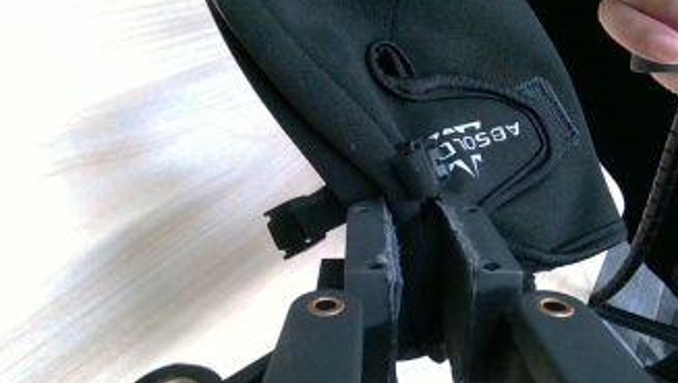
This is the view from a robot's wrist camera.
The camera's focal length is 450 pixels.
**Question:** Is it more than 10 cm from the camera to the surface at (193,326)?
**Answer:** yes

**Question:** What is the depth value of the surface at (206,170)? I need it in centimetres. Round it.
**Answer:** approximately 23 cm

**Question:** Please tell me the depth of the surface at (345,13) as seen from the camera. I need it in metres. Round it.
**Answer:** approximately 0.11 m

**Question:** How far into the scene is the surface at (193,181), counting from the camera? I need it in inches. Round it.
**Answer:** approximately 9 in

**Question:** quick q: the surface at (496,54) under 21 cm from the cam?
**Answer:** yes

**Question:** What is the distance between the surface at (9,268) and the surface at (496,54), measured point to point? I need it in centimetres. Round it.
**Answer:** approximately 19 cm

